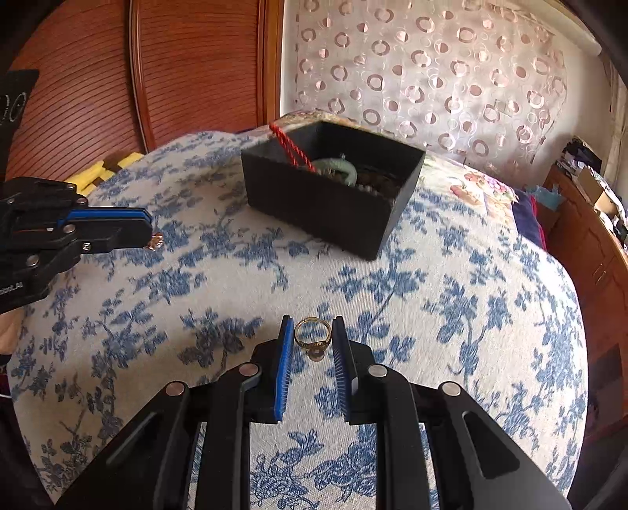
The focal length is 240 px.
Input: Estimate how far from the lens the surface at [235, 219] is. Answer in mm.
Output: About 205 mm.
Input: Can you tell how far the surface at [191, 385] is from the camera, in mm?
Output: About 112 mm.
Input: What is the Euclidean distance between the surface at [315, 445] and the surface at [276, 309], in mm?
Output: About 85 mm.
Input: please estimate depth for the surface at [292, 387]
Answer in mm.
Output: About 117 mm.
